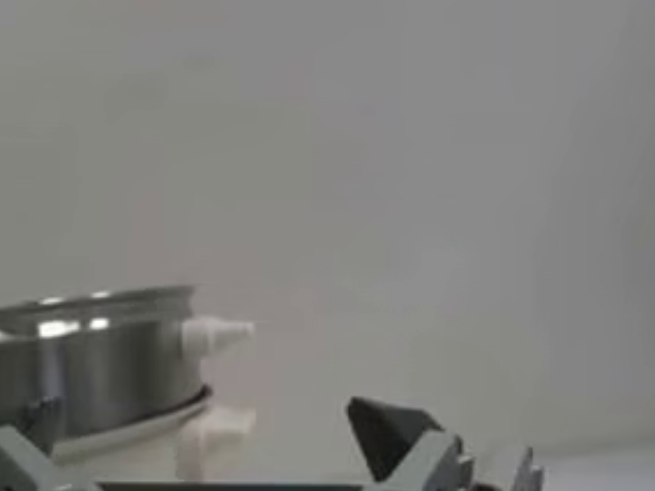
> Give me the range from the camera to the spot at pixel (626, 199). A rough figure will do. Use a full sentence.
Measured from the camera, the spot at pixel (626, 199) is 0.82 m away.
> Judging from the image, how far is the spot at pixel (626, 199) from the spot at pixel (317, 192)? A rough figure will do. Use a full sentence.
A straight line from the spot at pixel (626, 199) to the spot at pixel (317, 192) would be 0.30 m long.
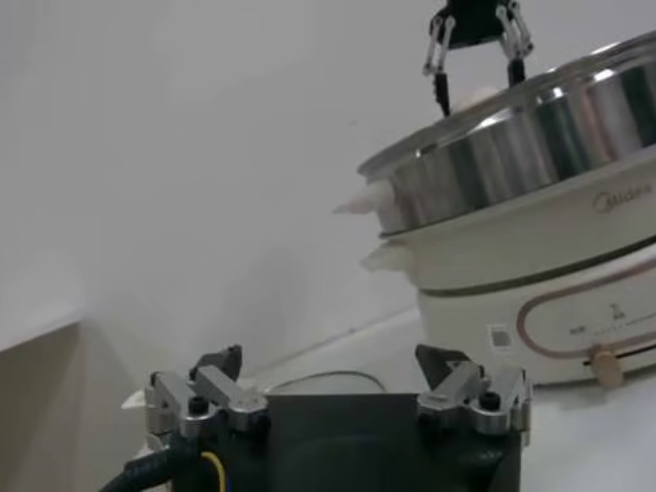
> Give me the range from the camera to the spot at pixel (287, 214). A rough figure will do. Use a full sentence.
Measured from the camera, the spot at pixel (287, 214) is 0.72 m away.
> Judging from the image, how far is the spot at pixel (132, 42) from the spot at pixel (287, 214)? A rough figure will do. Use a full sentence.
A straight line from the spot at pixel (132, 42) to the spot at pixel (287, 214) would be 0.37 m long.
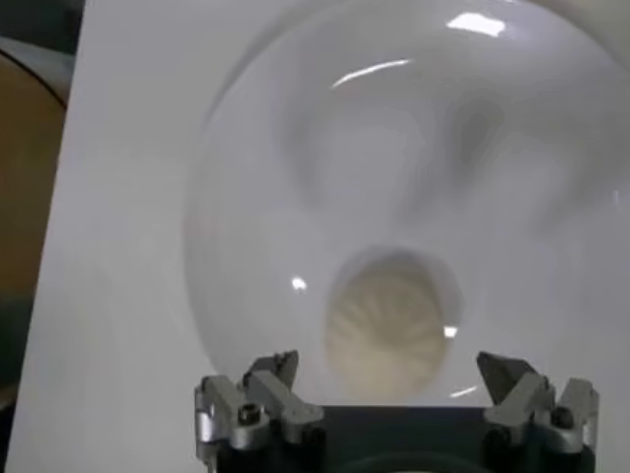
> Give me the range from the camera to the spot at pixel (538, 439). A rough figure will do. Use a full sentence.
Measured from the camera, the spot at pixel (538, 439) is 0.14 m away.
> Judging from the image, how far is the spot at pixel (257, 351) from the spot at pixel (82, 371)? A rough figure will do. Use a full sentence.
A straight line from the spot at pixel (257, 351) to the spot at pixel (82, 371) would be 0.13 m long.
